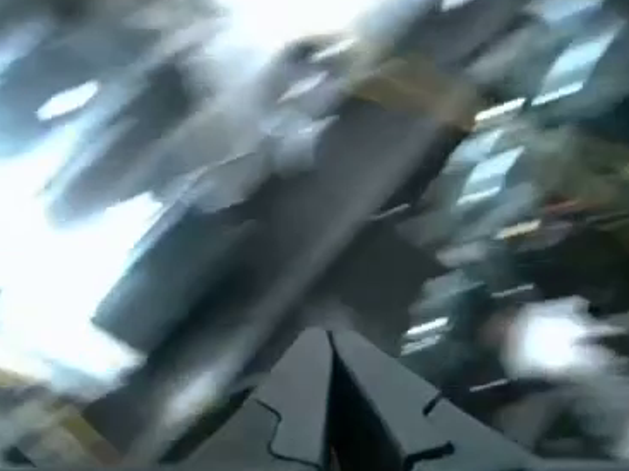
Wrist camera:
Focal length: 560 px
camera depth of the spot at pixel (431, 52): 306 cm
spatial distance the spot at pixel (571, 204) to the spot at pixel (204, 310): 187 cm
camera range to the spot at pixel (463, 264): 275 cm
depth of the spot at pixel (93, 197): 268 cm
